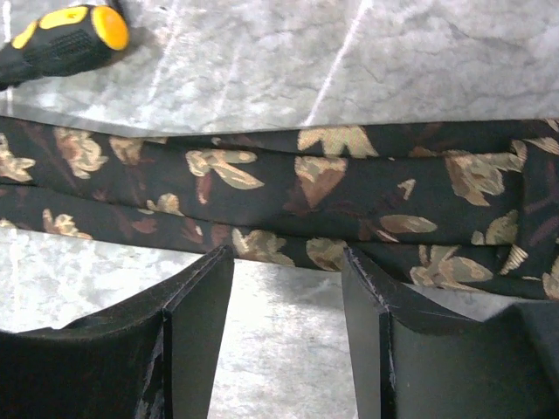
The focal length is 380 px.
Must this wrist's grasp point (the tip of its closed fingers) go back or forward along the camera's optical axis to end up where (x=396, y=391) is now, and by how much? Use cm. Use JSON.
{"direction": "back", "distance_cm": 8.5}

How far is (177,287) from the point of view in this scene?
0.100 metres

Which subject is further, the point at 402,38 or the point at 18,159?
the point at 18,159

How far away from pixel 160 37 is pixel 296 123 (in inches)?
3.01

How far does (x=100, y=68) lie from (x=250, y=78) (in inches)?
3.09

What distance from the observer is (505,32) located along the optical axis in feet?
0.439

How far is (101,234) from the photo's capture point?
0.628 ft

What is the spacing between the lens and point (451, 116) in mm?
142

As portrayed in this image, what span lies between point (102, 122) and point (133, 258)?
69 millimetres

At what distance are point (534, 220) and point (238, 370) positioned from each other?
0.466 feet

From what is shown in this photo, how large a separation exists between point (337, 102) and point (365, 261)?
70mm

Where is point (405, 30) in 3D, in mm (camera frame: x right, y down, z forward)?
(49, -70, 144)

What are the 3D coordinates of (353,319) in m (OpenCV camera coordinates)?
(0.022, 0.033, 0.112)

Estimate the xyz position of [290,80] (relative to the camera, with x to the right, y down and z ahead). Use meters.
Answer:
(0.005, -0.055, 0.160)

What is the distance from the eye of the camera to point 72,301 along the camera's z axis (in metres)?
0.209

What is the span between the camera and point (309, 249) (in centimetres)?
15.9

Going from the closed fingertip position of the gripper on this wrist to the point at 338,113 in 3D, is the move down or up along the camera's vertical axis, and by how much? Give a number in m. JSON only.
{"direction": "up", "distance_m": 0.058}

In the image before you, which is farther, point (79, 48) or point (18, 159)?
point (18, 159)

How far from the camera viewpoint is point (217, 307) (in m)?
0.123

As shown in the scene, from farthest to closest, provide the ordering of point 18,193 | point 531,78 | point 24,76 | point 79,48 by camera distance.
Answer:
point 18,193
point 24,76
point 79,48
point 531,78

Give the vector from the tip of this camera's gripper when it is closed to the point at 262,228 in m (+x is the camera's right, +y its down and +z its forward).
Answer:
(-0.010, -0.010, 0.014)

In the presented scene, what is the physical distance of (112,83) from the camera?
0.186 m

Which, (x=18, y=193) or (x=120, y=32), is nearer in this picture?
(x=120, y=32)

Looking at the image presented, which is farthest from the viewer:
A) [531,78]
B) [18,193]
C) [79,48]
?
[18,193]

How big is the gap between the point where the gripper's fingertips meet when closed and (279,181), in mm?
30

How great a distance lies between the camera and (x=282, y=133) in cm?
16.0

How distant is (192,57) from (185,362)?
134mm
